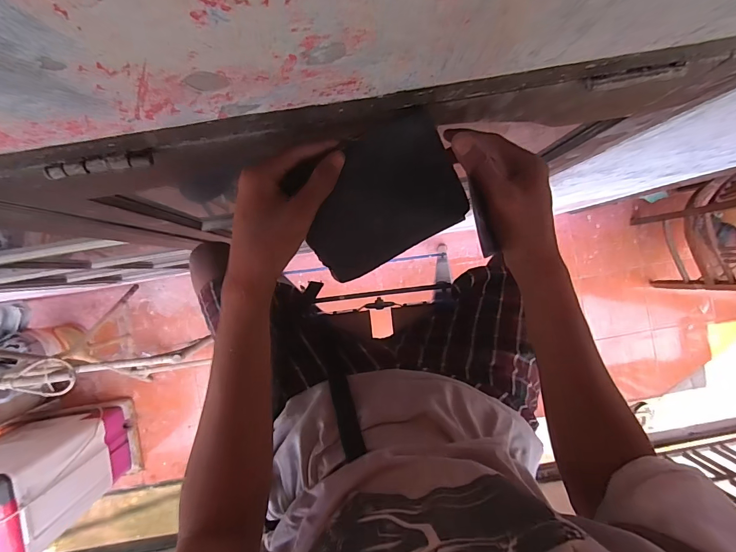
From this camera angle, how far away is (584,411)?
0.330m

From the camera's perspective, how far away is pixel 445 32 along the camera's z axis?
203 mm

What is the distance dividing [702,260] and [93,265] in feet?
9.300

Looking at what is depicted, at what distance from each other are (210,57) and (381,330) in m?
0.491

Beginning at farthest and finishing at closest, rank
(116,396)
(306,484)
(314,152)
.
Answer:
(116,396) → (306,484) → (314,152)

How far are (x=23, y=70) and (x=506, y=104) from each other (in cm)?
34.3

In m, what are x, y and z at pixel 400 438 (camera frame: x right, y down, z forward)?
(0.035, 0.179, 0.423)

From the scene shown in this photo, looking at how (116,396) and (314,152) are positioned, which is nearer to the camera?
(314,152)

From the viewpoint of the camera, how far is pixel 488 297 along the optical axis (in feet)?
1.960

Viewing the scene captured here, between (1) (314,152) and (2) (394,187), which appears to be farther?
(2) (394,187)

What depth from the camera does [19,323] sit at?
1.977 meters

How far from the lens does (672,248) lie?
2.316m

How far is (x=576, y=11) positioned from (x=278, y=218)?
0.224 meters

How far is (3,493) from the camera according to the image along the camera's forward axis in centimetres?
149.5

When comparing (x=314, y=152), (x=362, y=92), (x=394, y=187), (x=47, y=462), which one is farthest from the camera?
(x=47, y=462)

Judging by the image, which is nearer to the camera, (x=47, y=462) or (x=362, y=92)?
(x=362, y=92)

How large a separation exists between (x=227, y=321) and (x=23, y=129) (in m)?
0.179

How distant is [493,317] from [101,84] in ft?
1.715

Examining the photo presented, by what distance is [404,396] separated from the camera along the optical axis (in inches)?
17.67

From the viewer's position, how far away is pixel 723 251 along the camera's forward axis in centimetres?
204.1

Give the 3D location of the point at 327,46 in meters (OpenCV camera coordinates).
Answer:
(-0.021, -0.120, 0.196)

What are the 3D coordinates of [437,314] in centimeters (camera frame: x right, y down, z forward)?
(10.8, 6.0, 60.0)

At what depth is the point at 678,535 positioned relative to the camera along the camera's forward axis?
10.74 inches
